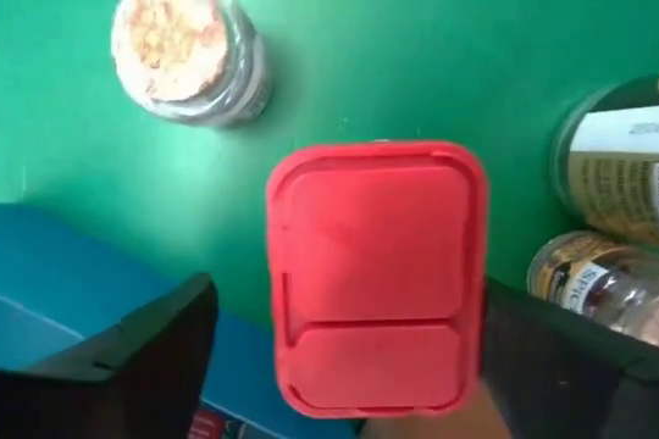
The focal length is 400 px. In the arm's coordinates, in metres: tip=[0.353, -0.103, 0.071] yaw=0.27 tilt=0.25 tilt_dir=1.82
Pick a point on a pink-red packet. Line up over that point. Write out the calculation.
Pink-red packet: at (375, 281)
Spot straight below the gripper: (336, 291)
Offset right in the picture ≈ 0.006 m
Offset up in the picture ≈ 0.010 m
Picture right, in the arm's axes = (cos(yaw), sin(yaw)) = (cos(0.27), sin(0.27)) = (0.964, 0.267)
Picture up, in the arm's axes = (-sin(yaw), cos(yaw)) = (-0.267, 0.964)
Move = offset right × picture right + offset up × picture up = 0.006 × (0.964, 0.267) + 0.010 × (-0.267, 0.964) = (0.003, 0.011) m
New position = tip + move = (0.353, -0.103) + (0.003, 0.011) = (0.356, -0.092) m
Distance to move = √(0.003² + 0.011²) = 0.011 m
Lined up before the move (within 0.02 m)? 0.011 < 0.02, so yes
